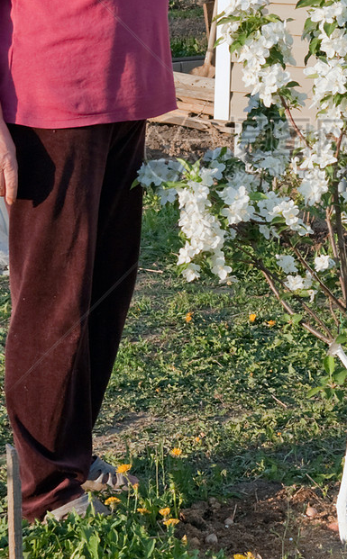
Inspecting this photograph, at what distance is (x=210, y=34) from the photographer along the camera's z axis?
9.15m

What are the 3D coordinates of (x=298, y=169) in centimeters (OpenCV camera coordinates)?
(30, -26, 286)

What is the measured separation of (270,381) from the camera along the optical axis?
4.27 meters

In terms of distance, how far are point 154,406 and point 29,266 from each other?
49.0 inches

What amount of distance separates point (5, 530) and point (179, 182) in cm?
95

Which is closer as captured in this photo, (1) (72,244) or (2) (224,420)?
(1) (72,244)

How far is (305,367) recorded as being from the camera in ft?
14.4

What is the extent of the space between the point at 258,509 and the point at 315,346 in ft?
4.53

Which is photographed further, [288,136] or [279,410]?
[279,410]

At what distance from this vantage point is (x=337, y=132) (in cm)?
277

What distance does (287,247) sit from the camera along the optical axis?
3000 millimetres

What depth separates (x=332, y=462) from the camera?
139 inches

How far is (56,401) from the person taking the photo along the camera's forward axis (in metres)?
3.01

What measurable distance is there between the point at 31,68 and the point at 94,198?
353mm

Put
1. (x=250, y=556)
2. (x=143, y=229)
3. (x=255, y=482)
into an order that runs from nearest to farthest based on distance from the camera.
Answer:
(x=250, y=556) < (x=255, y=482) < (x=143, y=229)

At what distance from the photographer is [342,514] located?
9.88 feet

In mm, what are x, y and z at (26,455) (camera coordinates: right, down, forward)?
(-366, 436, 3081)

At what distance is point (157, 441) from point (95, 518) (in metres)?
0.80

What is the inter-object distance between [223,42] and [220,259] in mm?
539

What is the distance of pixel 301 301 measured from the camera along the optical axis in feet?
10.3

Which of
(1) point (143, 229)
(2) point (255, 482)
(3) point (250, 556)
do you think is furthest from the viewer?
(1) point (143, 229)

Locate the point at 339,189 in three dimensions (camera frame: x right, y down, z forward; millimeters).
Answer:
(410, -221, 2922)

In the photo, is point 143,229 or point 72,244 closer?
point 72,244
